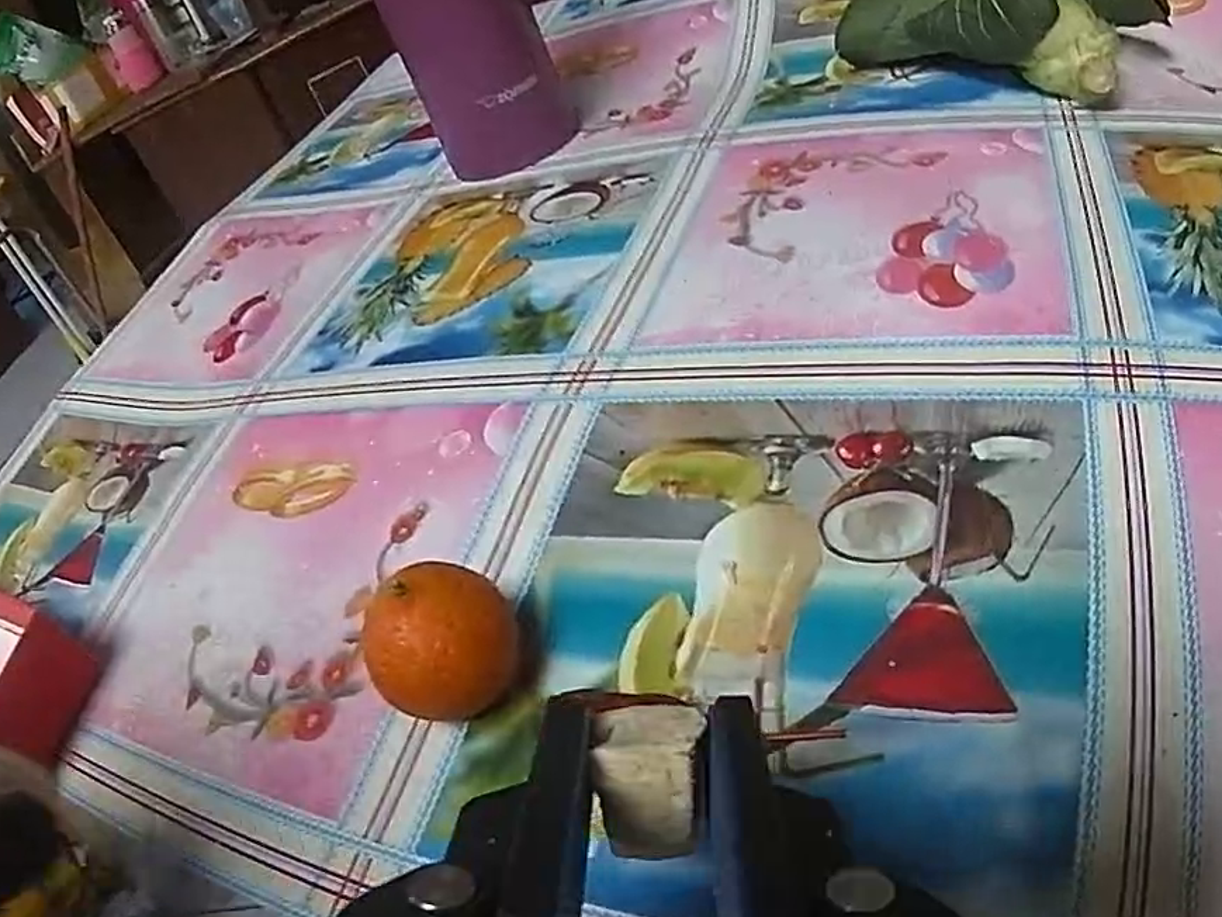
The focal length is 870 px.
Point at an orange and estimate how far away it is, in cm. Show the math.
Location: (436, 625)
Opposite edges: (440, 561), (440, 720)
Apparent span = 720 − 561 = 159 px
Actual span ≈ 3.2 cm
Depth = focal length × actual span / apparent span = 870 × 3.2 / 159 = 17.5 cm
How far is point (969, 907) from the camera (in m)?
0.123
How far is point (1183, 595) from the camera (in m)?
0.144
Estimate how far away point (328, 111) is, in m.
1.316
